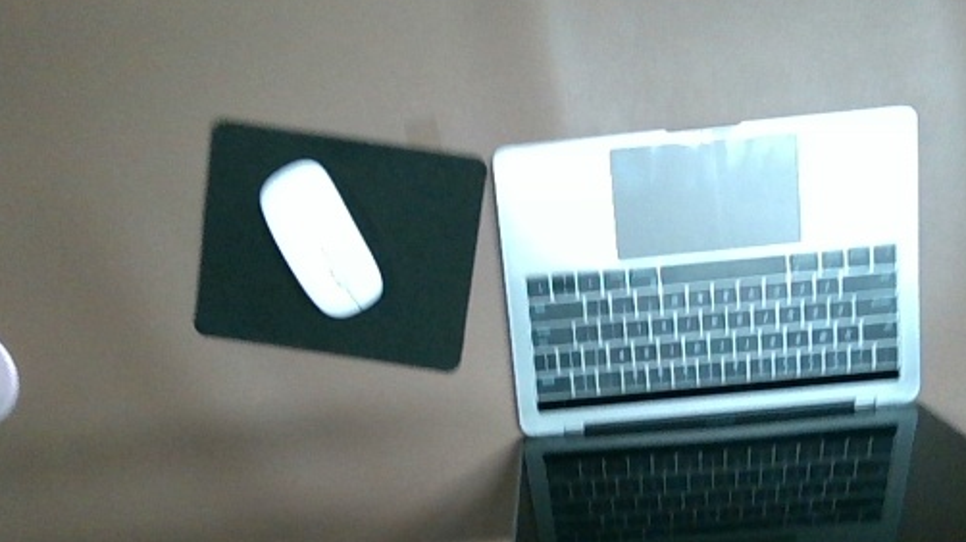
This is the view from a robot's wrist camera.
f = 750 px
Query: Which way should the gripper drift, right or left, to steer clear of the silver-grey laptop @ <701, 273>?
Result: Left
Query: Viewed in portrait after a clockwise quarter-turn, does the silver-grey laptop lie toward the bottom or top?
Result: Bottom
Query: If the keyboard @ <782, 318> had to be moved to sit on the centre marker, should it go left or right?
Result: Left
